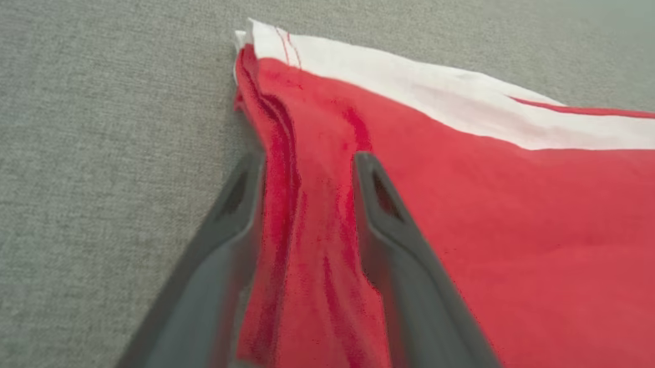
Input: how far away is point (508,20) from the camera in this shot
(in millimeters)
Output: Point (508,20) sits about 286 millimeters away.
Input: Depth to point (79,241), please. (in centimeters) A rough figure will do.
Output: Roughly 12 centimeters from the viewpoint.
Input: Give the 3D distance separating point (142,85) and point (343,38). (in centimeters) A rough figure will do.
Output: I'd say 10 centimeters.
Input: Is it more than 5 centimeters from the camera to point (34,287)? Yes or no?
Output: yes
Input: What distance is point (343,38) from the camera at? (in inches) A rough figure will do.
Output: Somewhere near 8 inches.
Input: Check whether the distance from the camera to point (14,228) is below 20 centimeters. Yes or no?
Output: yes
